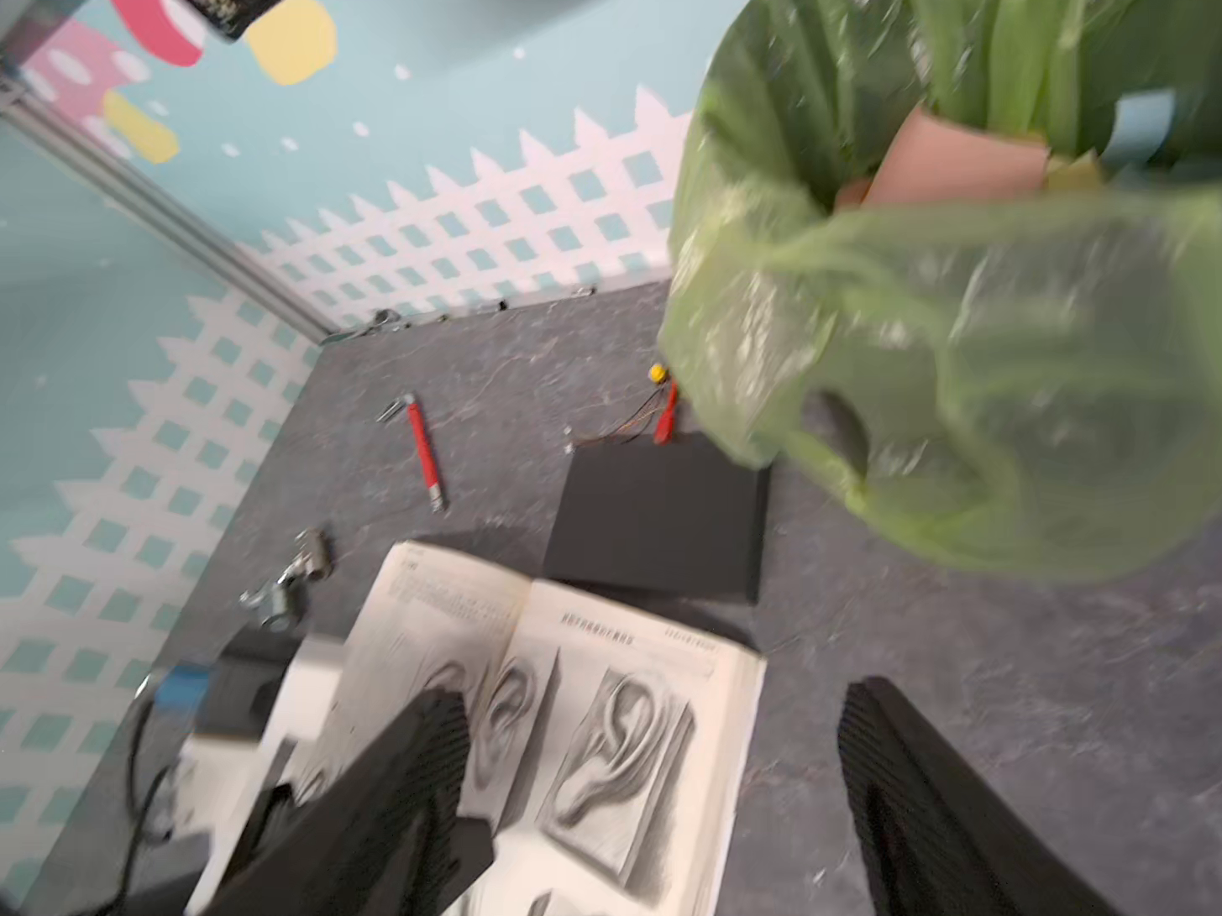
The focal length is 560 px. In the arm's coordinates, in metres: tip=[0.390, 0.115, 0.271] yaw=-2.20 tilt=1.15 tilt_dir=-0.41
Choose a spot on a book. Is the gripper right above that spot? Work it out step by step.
Book: at (611, 702)
Going straight down, the gripper lands at: (875, 818)
Error right in the image ≈ -0.147 m
Error up in the image ≈ 0.058 m
Image right, in the arm's axes = (cos(yaw), sin(yaw)) = (cos(-2.20), sin(-2.20)) = (-0.589, -0.808)
Image up, in the arm's axes = (-sin(yaw), cos(yaw)) = (0.808, -0.589)
Move = error right · image right + error up · image up = -0.147 · (-0.589, -0.808) + 0.058 · (0.808, -0.589) = (0.133, 0.085) m
Goal = tip + move = (0.390, 0.115) + (0.133, 0.085) = (0.523, 0.200) m
Length of the move = √(0.133² + 0.085²) = 0.158 m
Lined up (within 0.02 m)? 0.158 ≥ 0.02, so no
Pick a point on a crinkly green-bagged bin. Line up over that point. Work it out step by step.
Crinkly green-bagged bin: at (1031, 373)
Going straight down, the gripper lands at: (875, 818)
Error right in the image ≈ 0.081 m
Error up in the image ≈ 0.070 m
Image right, in the arm's axes = (cos(yaw), sin(yaw)) = (cos(-2.20), sin(-2.20)) = (-0.589, -0.808)
Image up, in the arm's axes = (-sin(yaw), cos(yaw)) = (0.808, -0.589)
Move = error right · image right + error up · image up = 0.081 · (-0.589, -0.808) + 0.070 · (0.808, -0.589) = (0.009, -0.107) m
Goal = tip + move = (0.390, 0.115) + (0.009, -0.107) = (0.399, 0.008) m
Length of the move = √(0.009² + (-0.107)²) = 0.107 m
Lined up already (within 0.02 m)? 0.107 ≥ 0.02, so no
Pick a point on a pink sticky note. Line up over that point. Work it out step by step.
Pink sticky note: at (942, 163)
Going straight down, the gripper lands at: (875, 818)
Error right in the image ≈ 0.098 m
Error up in the image ≈ 0.214 m
Image right, in the arm's axes = (cos(yaw), sin(yaw)) = (cos(-2.20), sin(-2.20)) = (-0.589, -0.808)
Image up, in the arm's axes = (-sin(yaw), cos(yaw)) = (0.808, -0.589)
Move = error right · image right + error up · image up = 0.098 · (-0.589, -0.808) + 0.214 · (0.808, -0.589) = (0.115, -0.205) m
Goal = tip + move = (0.390, 0.115) + (0.115, -0.205) = (0.505, -0.090) m
Length of the move = √(0.115² + (-0.205)²) = 0.235 m
Lined up already (within 0.02 m)? 0.235 ≥ 0.02, so no
